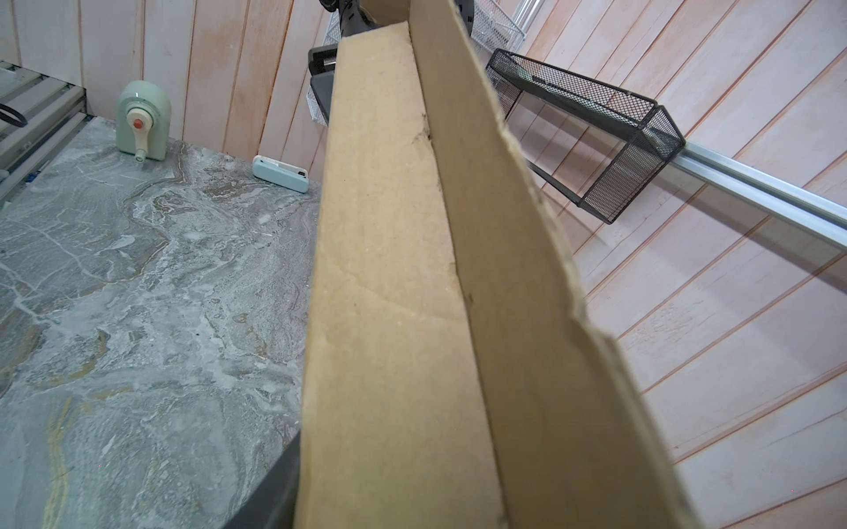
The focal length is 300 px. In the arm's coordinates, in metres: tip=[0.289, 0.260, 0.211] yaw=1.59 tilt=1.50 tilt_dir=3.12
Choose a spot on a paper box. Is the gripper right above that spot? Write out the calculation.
Paper box: pixel (390, 275)
Going straight down, the gripper lands at: (399, 427)
Offset right in the image: about -0.022 m
Offset up in the image: about 0.019 m
Image right, in the arm's axes = (cos(yaw), sin(yaw)) = (cos(1.59), sin(1.59)) = (-0.019, 1.000)
Image up, in the arm's axes = (-sin(yaw), cos(yaw)) = (-1.000, -0.019)
Move = offset right * image right + offset up * image up = -0.022 * (-0.019, 1.000) + 0.019 * (-1.000, -0.019) = (-0.019, -0.022) m
Goal = tip + move = (0.289, 0.260) + (-0.019, -0.022) = (0.270, 0.238) m
Length of the move = sqrt((-0.019)^2 + (-0.022)^2) = 0.029 m
Lined up (within 0.02 m)? 0.029 >= 0.02, so no
